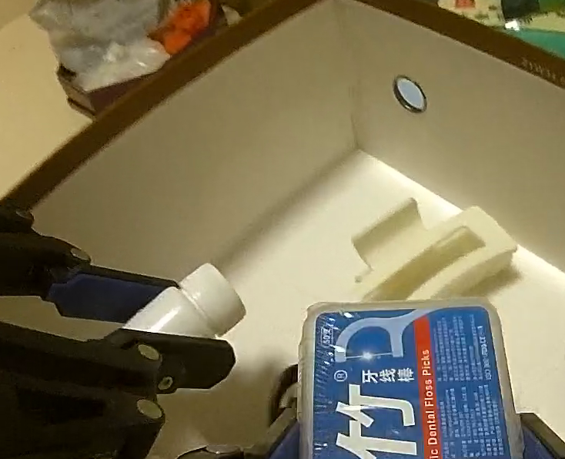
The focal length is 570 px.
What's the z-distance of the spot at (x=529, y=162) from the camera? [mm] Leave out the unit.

224

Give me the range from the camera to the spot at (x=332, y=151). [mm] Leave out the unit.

304

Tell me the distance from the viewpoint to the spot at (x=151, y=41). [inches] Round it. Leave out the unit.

37

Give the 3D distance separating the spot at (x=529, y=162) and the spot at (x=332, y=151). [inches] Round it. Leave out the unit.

4

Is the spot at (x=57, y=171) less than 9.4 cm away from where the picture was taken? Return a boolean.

false

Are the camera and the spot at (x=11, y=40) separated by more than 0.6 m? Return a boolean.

true

